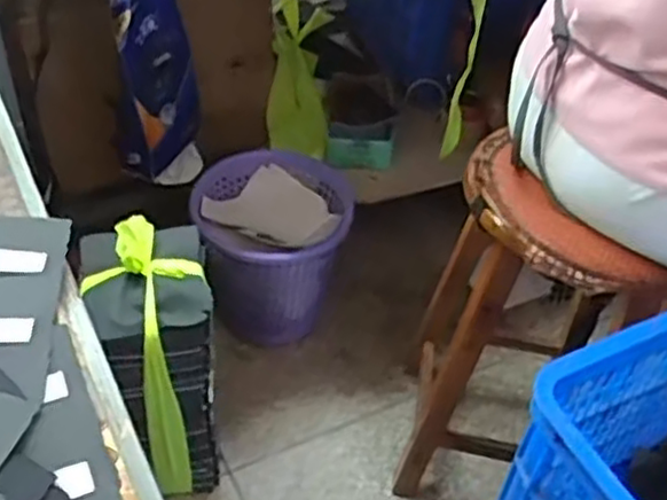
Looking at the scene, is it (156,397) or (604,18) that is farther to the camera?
(156,397)

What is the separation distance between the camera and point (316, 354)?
1536 mm

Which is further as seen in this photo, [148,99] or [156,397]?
[148,99]

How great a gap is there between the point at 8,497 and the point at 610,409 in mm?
644

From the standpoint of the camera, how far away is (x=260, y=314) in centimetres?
147.6

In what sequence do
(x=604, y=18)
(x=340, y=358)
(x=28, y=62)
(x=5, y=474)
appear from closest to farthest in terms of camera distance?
(x=5, y=474) < (x=604, y=18) < (x=340, y=358) < (x=28, y=62)

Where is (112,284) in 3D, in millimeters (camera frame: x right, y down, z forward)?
(-301, 48, 1054)

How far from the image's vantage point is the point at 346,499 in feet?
4.282

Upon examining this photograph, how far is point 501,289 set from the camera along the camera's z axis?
3.255 feet

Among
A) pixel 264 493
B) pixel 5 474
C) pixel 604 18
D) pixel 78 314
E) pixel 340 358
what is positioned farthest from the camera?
pixel 340 358

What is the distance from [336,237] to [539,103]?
1.721 ft

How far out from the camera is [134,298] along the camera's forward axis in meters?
1.042

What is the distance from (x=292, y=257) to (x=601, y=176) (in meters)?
0.594

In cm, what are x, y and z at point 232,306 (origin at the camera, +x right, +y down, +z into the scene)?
(-18.9, 10.5, 145.2)

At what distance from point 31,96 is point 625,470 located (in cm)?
142.4

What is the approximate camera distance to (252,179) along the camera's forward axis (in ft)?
4.984

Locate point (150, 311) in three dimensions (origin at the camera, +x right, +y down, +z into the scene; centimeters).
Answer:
(-24.1, 8.1, 102.3)

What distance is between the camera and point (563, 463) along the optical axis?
70.5 cm

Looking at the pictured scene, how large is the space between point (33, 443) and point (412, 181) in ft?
4.327

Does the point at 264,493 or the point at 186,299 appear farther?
the point at 264,493

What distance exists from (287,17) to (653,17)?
1.413m

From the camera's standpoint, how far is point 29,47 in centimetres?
167.8

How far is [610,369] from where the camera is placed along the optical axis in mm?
789
